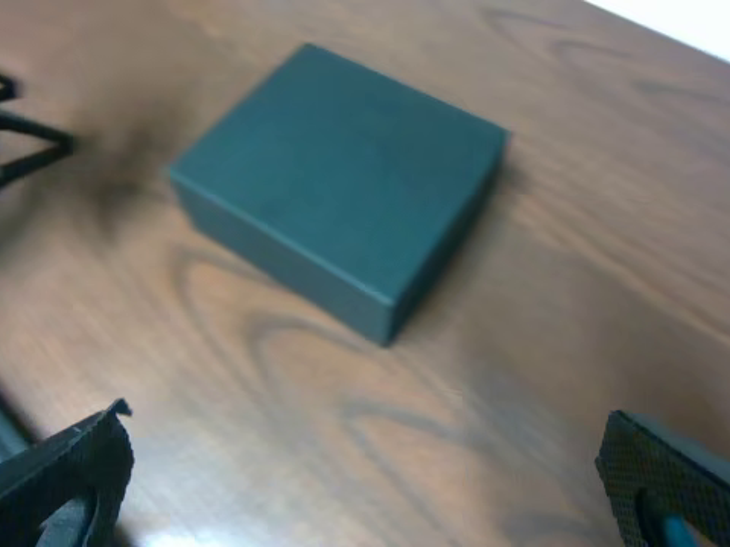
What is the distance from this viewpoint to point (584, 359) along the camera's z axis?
0.38 meters

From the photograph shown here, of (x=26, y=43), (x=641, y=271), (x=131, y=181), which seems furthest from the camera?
(x=26, y=43)

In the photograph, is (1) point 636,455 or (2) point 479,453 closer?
(1) point 636,455

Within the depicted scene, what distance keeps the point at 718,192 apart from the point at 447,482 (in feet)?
1.23

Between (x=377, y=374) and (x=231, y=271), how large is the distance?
15.1 cm

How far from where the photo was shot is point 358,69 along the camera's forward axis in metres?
0.42

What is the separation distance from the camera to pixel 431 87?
0.53 metres

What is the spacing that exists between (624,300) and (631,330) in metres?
0.03

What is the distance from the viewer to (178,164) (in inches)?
14.41

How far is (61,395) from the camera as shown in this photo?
0.36m

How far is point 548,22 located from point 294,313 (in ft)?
1.55

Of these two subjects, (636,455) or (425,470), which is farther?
(425,470)

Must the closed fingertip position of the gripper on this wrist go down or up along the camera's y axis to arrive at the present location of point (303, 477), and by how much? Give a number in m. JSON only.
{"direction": "down", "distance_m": 0.107}

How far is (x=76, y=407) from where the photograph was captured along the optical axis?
1.183 ft

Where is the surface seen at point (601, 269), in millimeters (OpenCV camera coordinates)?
(202, -3, 422)

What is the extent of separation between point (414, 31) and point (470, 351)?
39.5 centimetres

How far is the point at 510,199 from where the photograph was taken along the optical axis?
1.500 feet

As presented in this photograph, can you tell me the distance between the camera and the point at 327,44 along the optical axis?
56.1 centimetres

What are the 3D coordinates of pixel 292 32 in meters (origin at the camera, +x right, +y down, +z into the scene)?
(-0.084, -0.281, 0.571)

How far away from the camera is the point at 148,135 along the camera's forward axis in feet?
1.61

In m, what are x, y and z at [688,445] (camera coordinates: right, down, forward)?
(0.051, 0.027, 0.078)

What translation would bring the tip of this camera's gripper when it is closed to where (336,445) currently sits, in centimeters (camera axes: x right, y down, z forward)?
(-1.9, 8.8, 25.5)

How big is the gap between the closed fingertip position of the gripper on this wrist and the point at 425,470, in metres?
0.27

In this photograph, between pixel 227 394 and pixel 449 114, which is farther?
pixel 449 114

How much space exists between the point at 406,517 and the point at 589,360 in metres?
0.18

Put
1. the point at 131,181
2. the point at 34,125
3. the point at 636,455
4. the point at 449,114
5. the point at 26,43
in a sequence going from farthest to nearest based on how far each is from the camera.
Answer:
the point at 26,43
the point at 131,181
the point at 449,114
the point at 34,125
the point at 636,455

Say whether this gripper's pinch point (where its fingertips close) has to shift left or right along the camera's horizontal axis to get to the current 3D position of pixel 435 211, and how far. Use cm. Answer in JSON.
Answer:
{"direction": "right", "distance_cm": 5.1}
